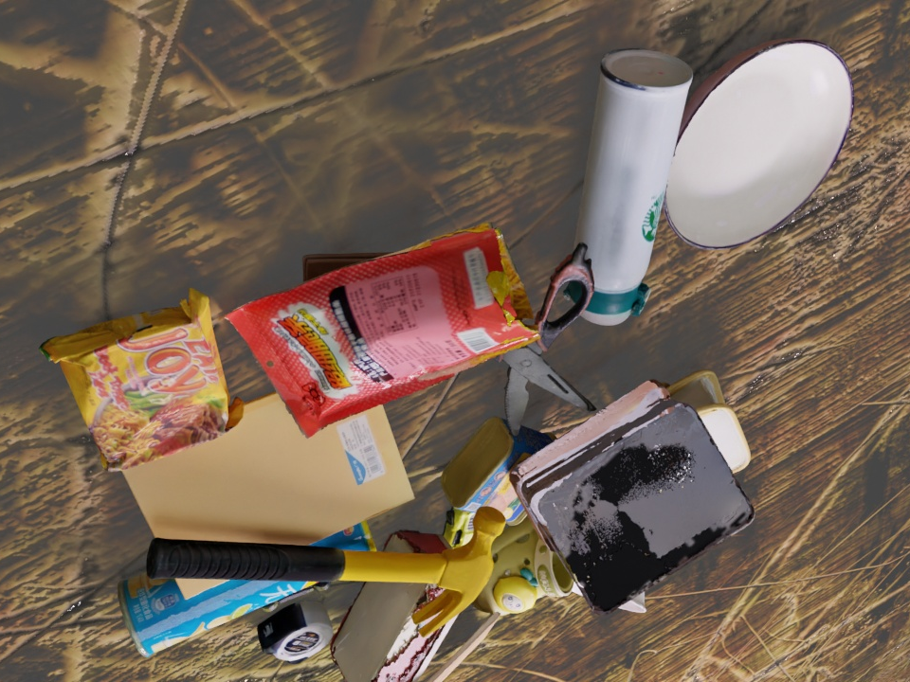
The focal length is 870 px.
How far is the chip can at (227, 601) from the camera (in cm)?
77.2
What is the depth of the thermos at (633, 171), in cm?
69.3
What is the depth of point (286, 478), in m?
0.713
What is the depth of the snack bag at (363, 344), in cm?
63.7
